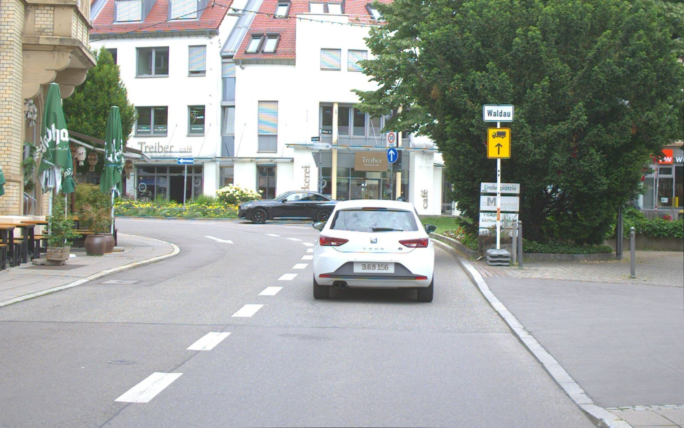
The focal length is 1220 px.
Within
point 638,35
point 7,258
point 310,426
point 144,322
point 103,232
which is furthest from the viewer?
point 103,232

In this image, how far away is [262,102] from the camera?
64.9 metres

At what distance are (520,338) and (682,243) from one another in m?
24.1

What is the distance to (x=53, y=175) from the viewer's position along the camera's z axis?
1147 inches

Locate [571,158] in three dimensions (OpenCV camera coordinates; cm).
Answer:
(473, -103, 2486)

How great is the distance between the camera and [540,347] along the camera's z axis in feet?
42.0

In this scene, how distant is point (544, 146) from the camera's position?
80.7 ft

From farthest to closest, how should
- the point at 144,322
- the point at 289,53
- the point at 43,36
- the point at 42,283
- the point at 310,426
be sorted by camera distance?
the point at 289,53
the point at 43,36
the point at 42,283
the point at 144,322
the point at 310,426

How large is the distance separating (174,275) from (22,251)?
4107 millimetres

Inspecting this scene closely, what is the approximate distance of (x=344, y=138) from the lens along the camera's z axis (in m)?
64.4

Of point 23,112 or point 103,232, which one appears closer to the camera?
point 23,112

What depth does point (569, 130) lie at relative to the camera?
24163mm

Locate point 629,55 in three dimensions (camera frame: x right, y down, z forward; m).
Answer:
(5.80, -3.05, 24.39)

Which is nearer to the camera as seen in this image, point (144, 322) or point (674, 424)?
point (674, 424)

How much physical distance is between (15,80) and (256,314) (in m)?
11.8

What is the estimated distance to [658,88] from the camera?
81.7ft

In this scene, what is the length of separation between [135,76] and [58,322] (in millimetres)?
54592

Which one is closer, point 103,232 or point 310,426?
point 310,426

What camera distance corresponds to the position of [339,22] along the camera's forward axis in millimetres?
64277

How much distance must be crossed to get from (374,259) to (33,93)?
12396 millimetres

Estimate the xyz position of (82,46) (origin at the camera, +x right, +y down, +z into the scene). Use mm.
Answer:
(-5504, -3474, 26168)

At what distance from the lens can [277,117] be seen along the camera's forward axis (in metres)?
64.9

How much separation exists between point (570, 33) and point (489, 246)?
4711 mm
